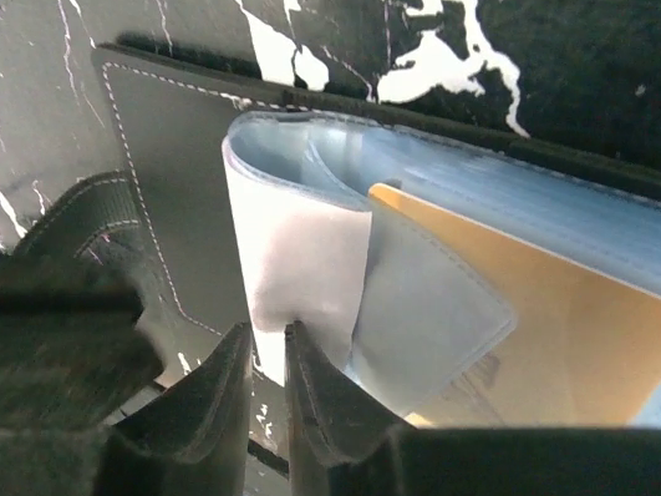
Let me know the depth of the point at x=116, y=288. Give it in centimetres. It's roughly 8.6 cm from the lens.
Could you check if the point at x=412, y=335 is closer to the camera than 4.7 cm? No.
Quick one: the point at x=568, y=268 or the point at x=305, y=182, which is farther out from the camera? The point at x=305, y=182, by depth.
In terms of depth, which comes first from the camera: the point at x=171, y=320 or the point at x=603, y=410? The point at x=603, y=410, I think.
